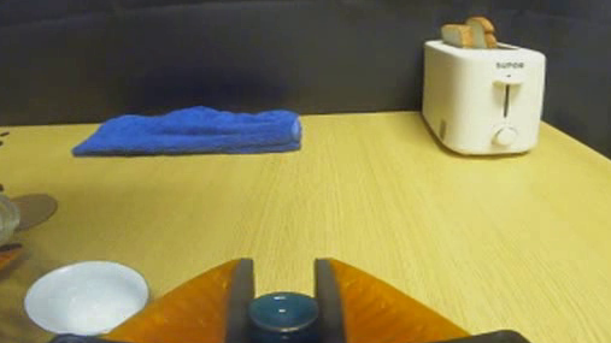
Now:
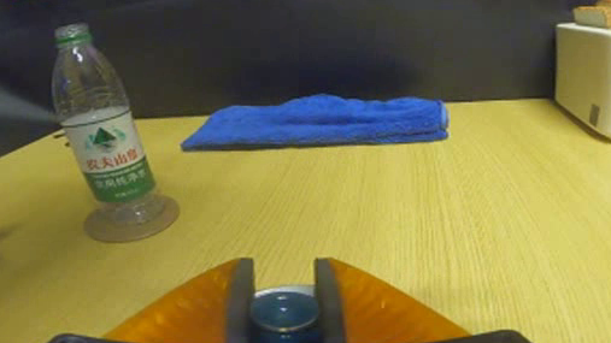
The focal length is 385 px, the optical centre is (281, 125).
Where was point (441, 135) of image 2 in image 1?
[294, 146]
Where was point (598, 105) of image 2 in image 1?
[445, 120]
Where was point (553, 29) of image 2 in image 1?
[422, 46]
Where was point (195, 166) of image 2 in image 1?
[80, 171]
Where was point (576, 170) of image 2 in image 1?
[413, 181]
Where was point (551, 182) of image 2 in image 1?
[381, 191]
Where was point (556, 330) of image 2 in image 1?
hidden
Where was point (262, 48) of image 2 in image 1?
[145, 64]
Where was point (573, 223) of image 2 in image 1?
[385, 230]
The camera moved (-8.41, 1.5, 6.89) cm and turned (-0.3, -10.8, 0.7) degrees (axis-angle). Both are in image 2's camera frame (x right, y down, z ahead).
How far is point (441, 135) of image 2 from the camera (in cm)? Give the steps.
In image 1: (294, 146)
Lens distortion: too large to triangulate
Depth by eye ≈ 47.4 cm
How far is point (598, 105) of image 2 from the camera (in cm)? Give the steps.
In image 1: (445, 120)
Lens distortion: too large to triangulate
Depth by eye ≈ 36.7 cm
